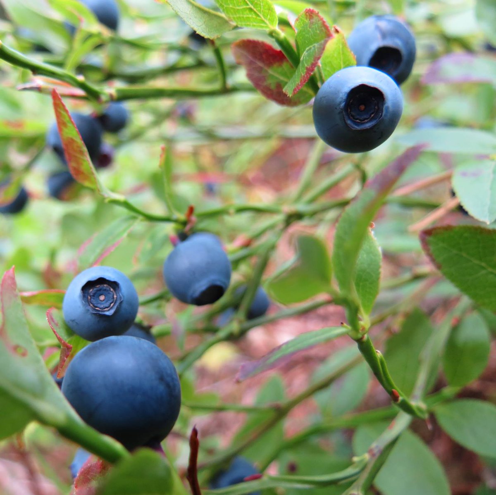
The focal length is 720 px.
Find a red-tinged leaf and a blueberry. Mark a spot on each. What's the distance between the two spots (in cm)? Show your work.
Red-tinged leaf: pixel (363, 219), depth ≈ 4.7 cm
Blueberry: pixel (124, 390), depth ≈ 5.5 cm
Offset in the image plane ≈ 2.1 cm
Depth offset = 5.5 - 4.7 = 0.8 cm
Distance = √(offset in the image plane² + depth offset²) = √(2.1² + 0.8²) = 2.2 cm
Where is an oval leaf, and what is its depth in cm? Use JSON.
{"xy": [268, 71], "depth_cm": 6.5}
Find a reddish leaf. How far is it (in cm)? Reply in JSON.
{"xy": [74, 146], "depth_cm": 6.6}
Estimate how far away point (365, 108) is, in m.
0.06
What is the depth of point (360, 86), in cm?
5.9
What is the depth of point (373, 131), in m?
0.06
